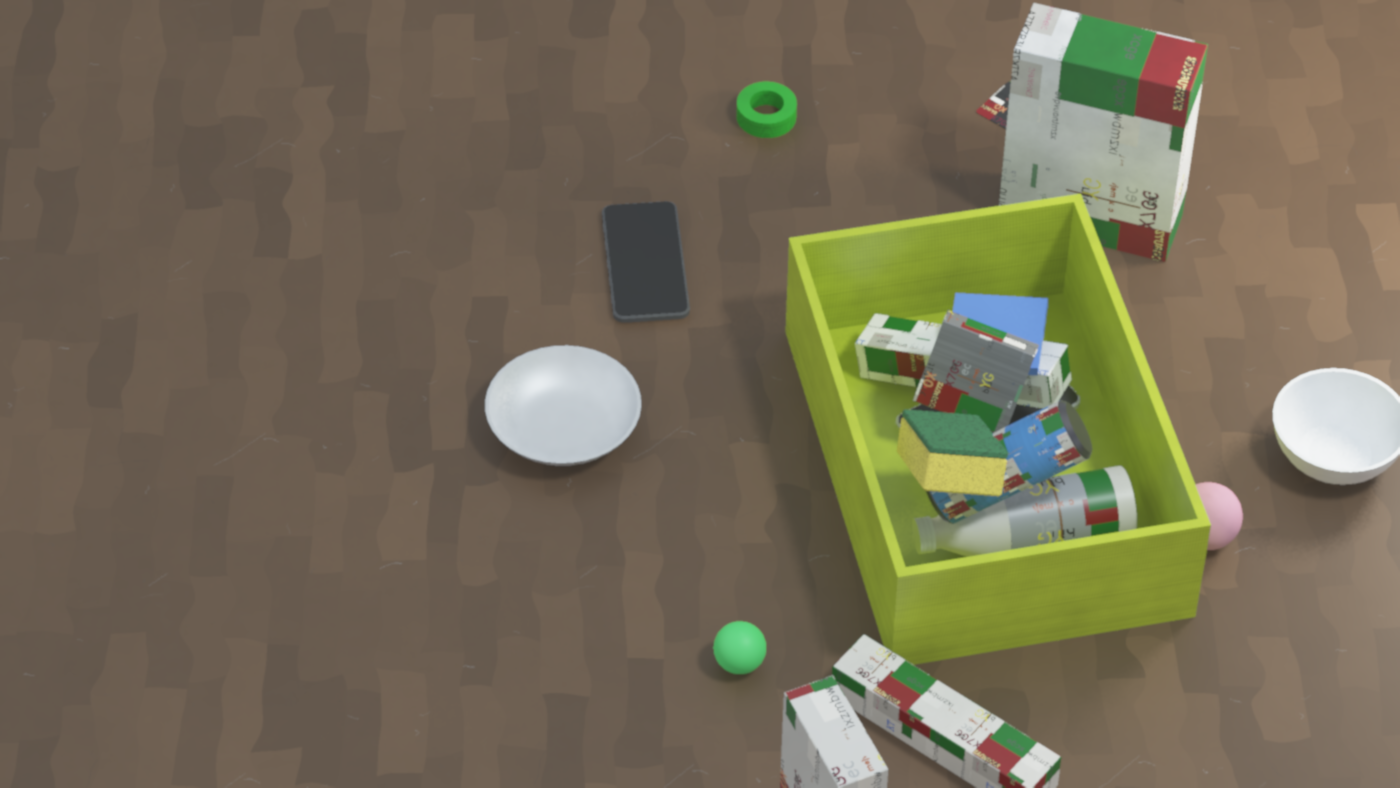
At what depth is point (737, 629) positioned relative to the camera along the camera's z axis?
3116 millimetres

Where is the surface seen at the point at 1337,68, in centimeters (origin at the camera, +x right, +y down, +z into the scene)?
(60.0, -30.6, 361.6)

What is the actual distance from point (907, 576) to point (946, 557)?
167 millimetres

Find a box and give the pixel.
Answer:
(941, 721)

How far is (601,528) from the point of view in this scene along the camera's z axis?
3.239 meters

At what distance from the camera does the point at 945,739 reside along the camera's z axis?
10.014 feet

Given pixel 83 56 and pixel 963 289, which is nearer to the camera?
pixel 963 289

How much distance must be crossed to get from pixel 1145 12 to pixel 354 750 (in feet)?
3.670

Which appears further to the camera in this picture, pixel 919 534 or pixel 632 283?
pixel 632 283

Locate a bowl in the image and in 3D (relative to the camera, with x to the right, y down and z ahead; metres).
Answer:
(563, 405), at (-0.118, 0.010, 3.325)

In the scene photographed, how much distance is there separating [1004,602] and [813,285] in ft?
1.106

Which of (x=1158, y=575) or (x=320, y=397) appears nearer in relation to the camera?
(x=1158, y=575)

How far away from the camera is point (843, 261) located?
10.905 feet

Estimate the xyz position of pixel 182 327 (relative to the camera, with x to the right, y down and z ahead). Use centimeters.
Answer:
(-45.6, -5.9, 338.6)

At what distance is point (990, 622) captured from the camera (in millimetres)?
3127

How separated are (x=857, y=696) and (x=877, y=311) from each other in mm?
426

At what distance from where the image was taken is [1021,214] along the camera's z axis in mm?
3328

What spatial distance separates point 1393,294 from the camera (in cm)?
342.5

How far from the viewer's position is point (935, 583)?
3.071 metres
